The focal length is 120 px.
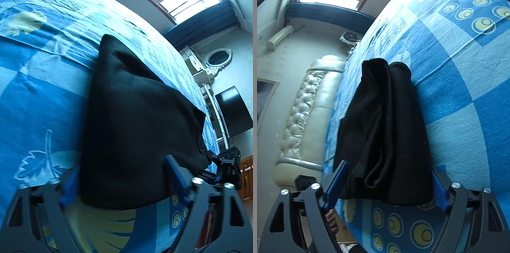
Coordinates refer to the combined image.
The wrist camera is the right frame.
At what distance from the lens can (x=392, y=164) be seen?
104 mm

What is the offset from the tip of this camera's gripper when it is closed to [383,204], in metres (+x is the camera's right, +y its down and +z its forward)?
(-0.005, 0.079, 0.027)

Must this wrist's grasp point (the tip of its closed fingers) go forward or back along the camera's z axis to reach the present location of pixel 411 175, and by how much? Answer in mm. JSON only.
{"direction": "back", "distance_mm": 36}

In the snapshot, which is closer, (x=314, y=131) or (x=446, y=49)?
(x=446, y=49)

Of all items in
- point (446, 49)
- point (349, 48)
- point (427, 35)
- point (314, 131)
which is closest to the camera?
point (446, 49)

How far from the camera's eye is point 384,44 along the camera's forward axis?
0.344 m

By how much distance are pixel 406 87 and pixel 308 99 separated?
142.7 centimetres

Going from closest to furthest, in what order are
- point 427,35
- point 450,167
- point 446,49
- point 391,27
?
point 450,167 < point 446,49 < point 427,35 < point 391,27

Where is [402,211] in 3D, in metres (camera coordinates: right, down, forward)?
(0.023, 0.105, 0.119)

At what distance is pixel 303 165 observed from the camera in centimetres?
88.5

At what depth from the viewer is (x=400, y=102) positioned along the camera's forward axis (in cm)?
12.4

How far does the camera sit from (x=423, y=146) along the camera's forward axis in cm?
10.2

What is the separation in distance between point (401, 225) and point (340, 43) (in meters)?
2.900

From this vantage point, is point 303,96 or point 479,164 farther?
point 303,96

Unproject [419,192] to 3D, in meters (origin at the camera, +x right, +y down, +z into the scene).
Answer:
(0.030, 0.054, 0.085)

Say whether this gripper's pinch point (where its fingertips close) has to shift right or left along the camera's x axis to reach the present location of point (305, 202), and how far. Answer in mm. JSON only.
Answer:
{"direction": "left", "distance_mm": 54}

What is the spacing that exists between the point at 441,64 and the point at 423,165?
12.0 cm

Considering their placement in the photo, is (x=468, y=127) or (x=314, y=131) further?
(x=314, y=131)

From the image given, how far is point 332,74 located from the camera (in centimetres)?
139.2

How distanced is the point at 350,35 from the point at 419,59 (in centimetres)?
271.4

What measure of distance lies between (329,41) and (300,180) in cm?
282.8

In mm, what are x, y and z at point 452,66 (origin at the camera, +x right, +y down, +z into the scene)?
(77, -69, 107)

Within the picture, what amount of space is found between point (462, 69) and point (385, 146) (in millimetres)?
116

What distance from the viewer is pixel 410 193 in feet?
0.284

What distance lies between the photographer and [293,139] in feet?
3.166

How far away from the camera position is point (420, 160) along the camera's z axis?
0.096 meters

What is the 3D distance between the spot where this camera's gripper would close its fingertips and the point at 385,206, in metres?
0.082
